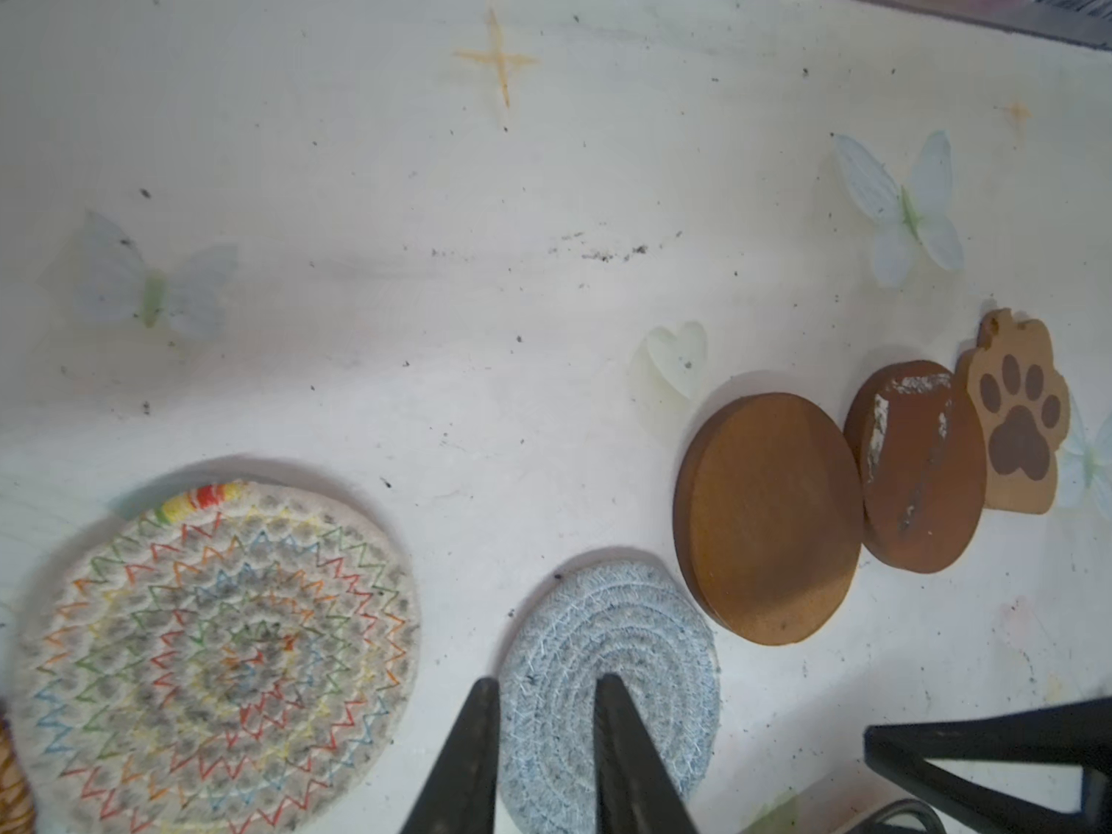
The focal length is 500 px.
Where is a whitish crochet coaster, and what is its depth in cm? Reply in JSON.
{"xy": [211, 679], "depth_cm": 15.1}
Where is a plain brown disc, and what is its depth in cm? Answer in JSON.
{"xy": [766, 486], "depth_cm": 22.9}
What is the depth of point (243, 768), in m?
0.152
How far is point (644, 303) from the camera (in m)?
0.220
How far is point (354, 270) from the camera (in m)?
0.175
